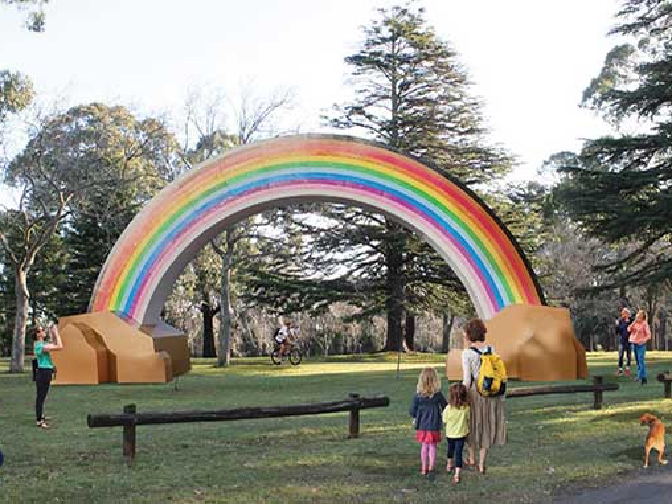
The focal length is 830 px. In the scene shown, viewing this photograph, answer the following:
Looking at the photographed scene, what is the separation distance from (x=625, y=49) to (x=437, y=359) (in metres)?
18.8

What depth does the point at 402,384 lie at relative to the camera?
20.1 metres

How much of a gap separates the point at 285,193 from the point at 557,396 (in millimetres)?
6958

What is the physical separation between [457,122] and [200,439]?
1163 inches

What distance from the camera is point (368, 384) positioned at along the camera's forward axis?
20.2 meters

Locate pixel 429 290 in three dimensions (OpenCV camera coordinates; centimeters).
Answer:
(437, 180, 3890)

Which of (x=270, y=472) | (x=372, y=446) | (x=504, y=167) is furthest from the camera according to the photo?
(x=504, y=167)

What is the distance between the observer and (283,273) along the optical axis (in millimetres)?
38191

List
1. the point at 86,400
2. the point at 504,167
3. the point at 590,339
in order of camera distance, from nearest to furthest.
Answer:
the point at 86,400 → the point at 504,167 → the point at 590,339

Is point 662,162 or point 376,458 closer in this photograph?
point 376,458

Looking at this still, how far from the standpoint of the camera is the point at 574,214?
26145 millimetres

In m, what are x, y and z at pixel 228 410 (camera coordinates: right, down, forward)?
(-1.34, 1.97, 10.28)

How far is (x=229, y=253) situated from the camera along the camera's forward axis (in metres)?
29.3

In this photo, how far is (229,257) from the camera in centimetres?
2938

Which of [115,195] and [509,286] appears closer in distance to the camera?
[509,286]

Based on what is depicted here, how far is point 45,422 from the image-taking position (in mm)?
12935

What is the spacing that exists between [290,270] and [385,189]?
20958 mm

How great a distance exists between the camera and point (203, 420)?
9887 millimetres

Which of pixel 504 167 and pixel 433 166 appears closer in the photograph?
pixel 433 166

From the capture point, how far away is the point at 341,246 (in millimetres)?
38225

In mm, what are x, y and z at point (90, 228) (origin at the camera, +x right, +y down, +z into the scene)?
(-12764, -1241, 42934)

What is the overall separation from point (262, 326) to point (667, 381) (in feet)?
99.3

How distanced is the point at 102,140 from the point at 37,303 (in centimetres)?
2475
